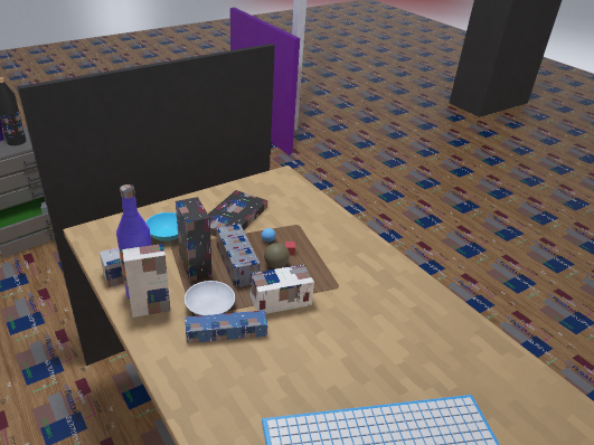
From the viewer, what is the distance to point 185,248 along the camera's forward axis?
4.421 ft

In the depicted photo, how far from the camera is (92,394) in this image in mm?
1913

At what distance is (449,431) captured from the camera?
41.79 inches

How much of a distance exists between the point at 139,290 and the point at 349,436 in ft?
1.81

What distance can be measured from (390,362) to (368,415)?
16.6 centimetres

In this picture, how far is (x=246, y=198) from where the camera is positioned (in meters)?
1.66

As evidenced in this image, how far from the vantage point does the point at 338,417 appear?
106.1 centimetres

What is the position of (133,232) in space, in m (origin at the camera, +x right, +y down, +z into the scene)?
(-0.364, 0.021, 1.194)

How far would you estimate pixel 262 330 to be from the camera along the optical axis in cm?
122.8

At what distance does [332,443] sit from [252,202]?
810mm

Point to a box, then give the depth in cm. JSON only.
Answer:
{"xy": [236, 210], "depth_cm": 160.5}

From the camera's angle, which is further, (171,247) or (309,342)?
(171,247)

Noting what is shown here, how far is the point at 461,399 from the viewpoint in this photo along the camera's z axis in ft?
3.68

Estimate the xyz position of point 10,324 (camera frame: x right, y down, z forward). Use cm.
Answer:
(-117.4, 42.0, 215.1)

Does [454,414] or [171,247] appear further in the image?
[171,247]

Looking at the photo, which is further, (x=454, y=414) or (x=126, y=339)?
(x=126, y=339)

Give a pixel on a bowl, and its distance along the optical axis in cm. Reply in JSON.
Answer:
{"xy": [209, 297], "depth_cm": 132.5}

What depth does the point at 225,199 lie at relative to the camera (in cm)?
165.1

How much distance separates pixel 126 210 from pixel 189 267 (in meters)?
0.24
